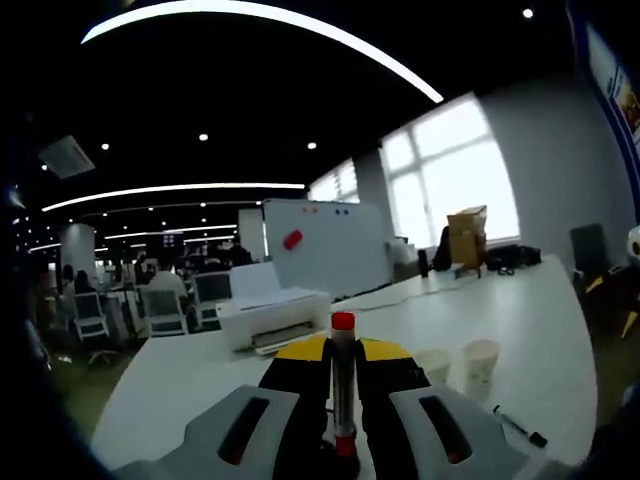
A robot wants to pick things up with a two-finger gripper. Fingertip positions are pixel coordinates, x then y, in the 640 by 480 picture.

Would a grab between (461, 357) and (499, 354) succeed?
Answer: Yes

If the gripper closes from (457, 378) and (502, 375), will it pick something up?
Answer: No

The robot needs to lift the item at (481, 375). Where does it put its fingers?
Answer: [[458, 362], [501, 361]]

